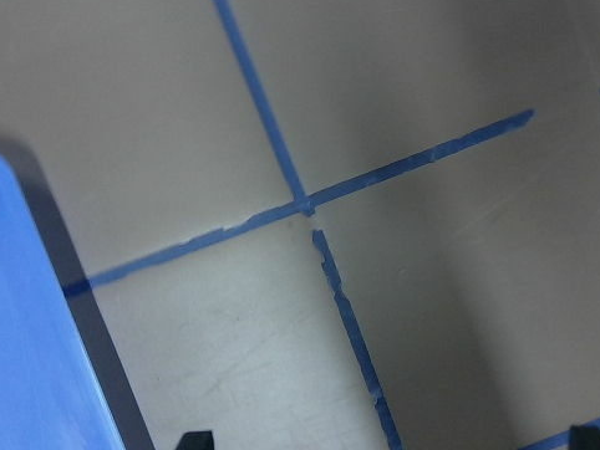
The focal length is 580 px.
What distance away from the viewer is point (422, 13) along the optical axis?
16.53 inches

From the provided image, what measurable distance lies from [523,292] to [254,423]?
8.93 inches

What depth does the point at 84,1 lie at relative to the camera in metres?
0.434

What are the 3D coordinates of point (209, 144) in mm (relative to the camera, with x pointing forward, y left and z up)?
(433, 66, 59)

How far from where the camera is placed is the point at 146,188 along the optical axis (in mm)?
437

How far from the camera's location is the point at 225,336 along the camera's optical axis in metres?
0.439

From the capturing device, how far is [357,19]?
0.423m

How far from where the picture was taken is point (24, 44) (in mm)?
438

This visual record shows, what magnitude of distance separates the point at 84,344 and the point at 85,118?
0.166 metres

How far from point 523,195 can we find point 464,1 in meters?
0.149

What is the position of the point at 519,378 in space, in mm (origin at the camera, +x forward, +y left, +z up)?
(427, -167, -117)

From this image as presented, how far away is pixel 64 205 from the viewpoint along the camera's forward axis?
0.441 metres

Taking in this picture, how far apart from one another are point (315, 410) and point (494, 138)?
0.806 feet

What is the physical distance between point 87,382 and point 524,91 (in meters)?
0.380

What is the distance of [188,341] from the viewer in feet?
1.446

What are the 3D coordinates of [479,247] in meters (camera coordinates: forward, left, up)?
(0.425, -0.135, -0.017)

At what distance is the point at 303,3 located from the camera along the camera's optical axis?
0.425m

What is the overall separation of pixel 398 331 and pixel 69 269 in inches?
9.88
